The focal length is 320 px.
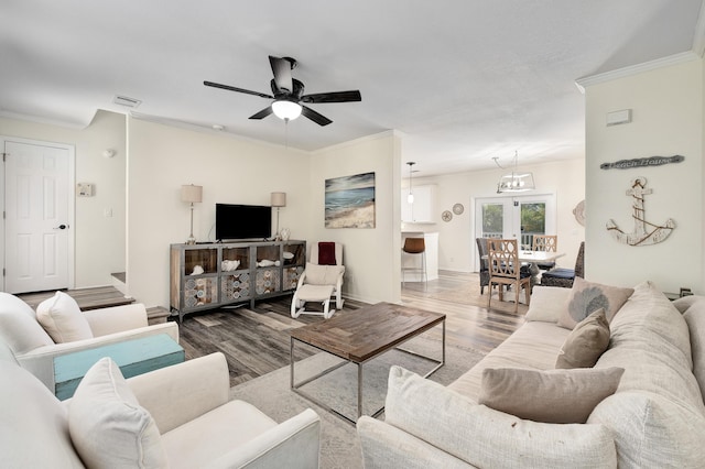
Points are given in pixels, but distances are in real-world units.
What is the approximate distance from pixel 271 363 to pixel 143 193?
2.83 meters

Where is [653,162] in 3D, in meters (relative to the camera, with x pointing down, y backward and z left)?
(-0.62, -2.75, -2.57)

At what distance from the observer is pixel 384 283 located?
15.8 feet

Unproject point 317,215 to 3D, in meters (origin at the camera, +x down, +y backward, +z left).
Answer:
(-0.35, -5.88, 0.63)

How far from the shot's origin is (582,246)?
4289 mm

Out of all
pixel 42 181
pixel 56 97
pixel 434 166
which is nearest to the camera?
pixel 56 97

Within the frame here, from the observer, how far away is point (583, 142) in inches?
207

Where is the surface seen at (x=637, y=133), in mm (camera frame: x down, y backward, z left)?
(-885, -2838, -2501)

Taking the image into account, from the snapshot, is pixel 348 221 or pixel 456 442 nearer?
pixel 456 442

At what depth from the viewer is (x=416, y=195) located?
29.5 feet

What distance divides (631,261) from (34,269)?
23.2 ft

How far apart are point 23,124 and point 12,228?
139cm

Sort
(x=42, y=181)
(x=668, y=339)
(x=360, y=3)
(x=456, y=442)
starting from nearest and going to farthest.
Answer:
(x=456, y=442) → (x=668, y=339) → (x=360, y=3) → (x=42, y=181)

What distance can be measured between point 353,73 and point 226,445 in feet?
9.47

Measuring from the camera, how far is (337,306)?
4668mm

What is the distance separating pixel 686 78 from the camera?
2.65m

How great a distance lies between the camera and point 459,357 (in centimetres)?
302

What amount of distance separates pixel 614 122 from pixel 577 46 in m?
0.87

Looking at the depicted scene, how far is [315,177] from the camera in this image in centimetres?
595

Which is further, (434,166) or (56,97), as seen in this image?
(434,166)

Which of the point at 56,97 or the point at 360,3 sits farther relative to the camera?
the point at 56,97

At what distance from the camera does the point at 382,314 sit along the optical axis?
2.86m

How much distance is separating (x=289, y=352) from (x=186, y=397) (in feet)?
5.88
